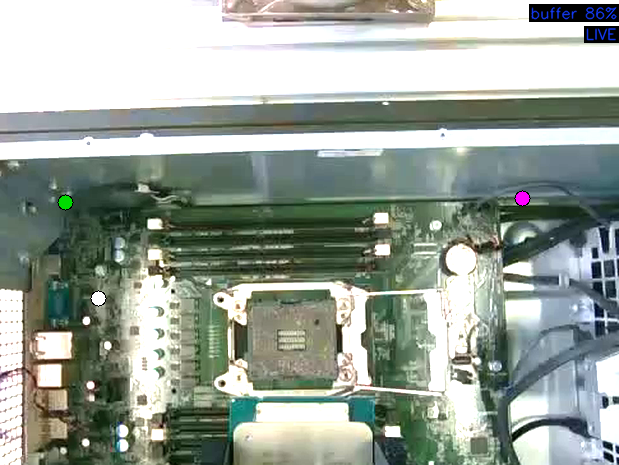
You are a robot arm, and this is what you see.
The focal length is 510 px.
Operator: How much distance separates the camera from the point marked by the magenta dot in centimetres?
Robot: Around 35.5 centimeters.
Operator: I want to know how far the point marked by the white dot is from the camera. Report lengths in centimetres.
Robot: Around 33.0 centimeters.
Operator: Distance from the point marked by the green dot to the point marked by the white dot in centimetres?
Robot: Around 7.2 centimeters.
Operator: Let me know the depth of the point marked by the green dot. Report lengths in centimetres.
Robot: Around 29.4 centimeters.
